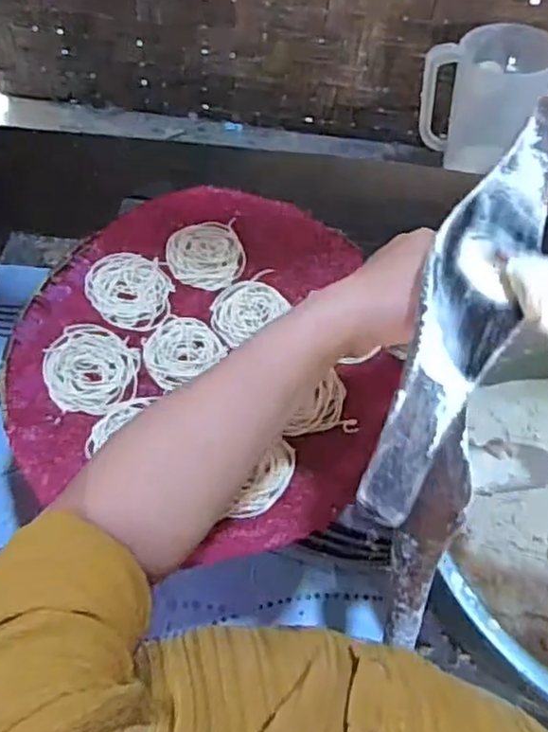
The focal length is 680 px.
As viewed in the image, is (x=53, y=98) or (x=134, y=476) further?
(x=53, y=98)

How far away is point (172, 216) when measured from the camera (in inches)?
25.63

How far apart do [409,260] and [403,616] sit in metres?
0.25

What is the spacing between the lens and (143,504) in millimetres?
370

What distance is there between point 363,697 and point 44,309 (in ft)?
1.32

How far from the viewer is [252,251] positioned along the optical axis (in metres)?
0.64

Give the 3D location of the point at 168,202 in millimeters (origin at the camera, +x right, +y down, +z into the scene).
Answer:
(-103, -162, 660)

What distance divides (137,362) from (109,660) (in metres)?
0.30

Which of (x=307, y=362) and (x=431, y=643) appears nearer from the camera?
(x=307, y=362)

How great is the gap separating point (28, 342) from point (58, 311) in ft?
0.13

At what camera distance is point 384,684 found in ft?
1.22

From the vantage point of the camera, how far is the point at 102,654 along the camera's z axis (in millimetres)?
308

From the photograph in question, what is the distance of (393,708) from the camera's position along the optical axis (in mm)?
351

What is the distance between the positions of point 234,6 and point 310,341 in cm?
57.8

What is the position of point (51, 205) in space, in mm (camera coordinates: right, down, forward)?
(-302, -220, 912)

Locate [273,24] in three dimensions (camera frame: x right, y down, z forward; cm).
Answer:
(-0.1, -41.3, 79.6)

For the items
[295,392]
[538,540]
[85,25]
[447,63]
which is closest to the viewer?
[295,392]

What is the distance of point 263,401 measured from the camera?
0.38 metres

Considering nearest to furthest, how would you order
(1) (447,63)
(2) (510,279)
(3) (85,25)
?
(2) (510,279)
(1) (447,63)
(3) (85,25)

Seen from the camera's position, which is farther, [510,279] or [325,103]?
[325,103]

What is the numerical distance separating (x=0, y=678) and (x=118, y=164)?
0.75 meters

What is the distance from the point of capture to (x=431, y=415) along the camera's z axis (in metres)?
0.30

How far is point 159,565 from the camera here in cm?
38.9
